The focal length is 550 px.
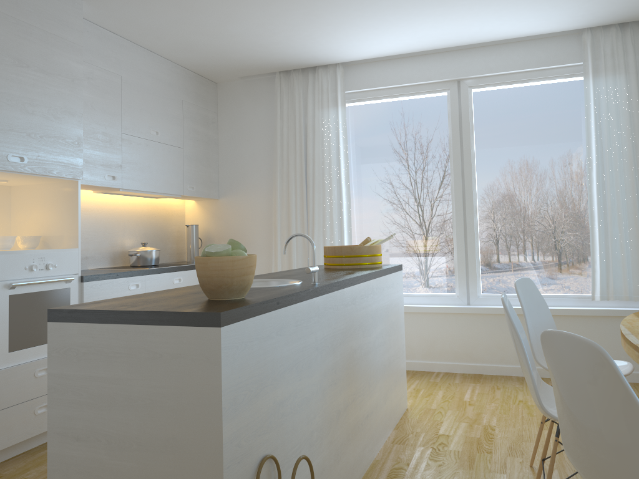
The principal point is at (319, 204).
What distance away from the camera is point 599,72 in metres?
4.27

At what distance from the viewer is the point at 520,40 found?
4.51 meters

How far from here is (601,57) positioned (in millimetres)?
4248

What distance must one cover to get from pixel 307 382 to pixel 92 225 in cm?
292

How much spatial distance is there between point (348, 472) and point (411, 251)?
261 cm

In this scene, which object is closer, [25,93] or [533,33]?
[25,93]

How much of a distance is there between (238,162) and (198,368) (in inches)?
157

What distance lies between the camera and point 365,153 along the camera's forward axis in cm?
502

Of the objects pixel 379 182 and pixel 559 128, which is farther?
pixel 379 182

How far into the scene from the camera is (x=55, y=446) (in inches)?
64.8

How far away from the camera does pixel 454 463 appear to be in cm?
276

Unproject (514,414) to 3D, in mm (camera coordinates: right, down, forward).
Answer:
(1226, 1320, 3473)

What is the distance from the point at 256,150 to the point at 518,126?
237cm

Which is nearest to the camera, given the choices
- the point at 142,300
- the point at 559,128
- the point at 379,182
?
the point at 142,300

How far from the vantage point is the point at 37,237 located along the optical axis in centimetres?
342

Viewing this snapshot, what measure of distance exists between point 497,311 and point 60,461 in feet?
11.7

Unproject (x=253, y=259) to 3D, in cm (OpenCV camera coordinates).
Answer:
(-22, 18, 181)

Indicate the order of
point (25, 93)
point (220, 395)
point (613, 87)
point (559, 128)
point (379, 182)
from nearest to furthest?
point (220, 395) < point (25, 93) < point (613, 87) < point (559, 128) < point (379, 182)

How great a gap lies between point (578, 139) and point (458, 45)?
1227 mm

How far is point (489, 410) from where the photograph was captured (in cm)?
357

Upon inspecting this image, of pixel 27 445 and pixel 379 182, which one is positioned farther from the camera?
pixel 379 182

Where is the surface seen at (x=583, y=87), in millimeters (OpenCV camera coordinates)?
(2112, -943, 4424)

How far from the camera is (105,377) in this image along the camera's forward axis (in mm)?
1595
